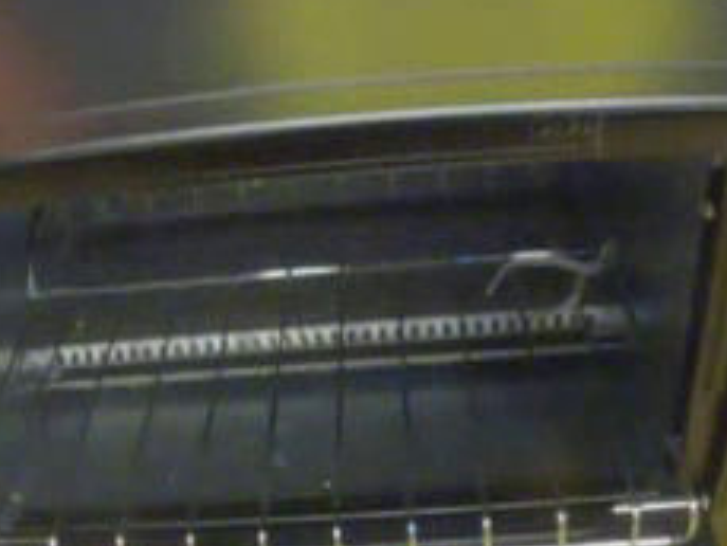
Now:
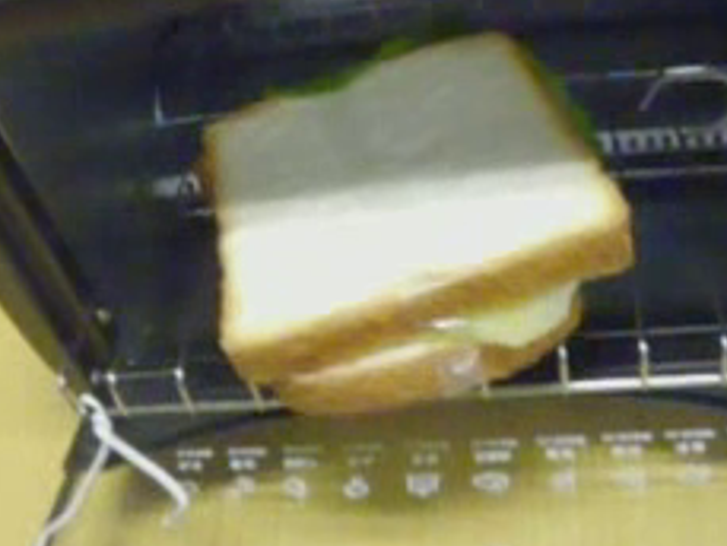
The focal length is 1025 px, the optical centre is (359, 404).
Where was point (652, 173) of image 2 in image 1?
[496, 354]
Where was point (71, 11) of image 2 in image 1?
out of view
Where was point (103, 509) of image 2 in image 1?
out of view
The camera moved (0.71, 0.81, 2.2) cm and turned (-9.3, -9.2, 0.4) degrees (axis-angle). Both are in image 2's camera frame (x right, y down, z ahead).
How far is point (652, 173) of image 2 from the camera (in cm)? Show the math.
In image 1: (496, 354)
Lens distortion: too large to triangulate
Estimated depth ≈ 34.3 cm
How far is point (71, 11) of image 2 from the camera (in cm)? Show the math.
In image 1: out of view, so can't triangulate
Estimated depth ≈ 21.3 cm
